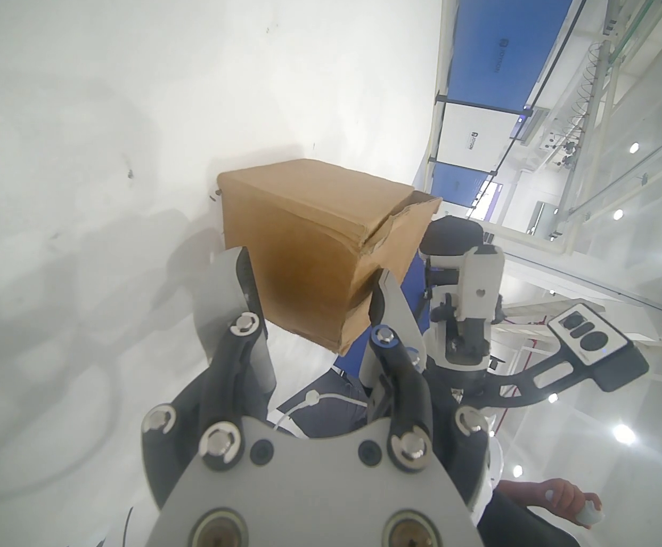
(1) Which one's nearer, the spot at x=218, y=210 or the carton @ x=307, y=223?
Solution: It looks like the carton @ x=307, y=223 is nearer.
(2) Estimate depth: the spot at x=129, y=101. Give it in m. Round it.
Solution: Approximately 0.08 m.
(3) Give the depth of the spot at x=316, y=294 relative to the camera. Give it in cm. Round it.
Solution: Close to 12 cm.
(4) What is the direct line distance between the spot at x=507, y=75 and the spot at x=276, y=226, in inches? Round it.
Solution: About 152 in, straight-line.
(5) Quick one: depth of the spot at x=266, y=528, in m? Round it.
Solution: Approximately 0.05 m.
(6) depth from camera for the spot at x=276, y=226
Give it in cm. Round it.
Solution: 12 cm, roughly.
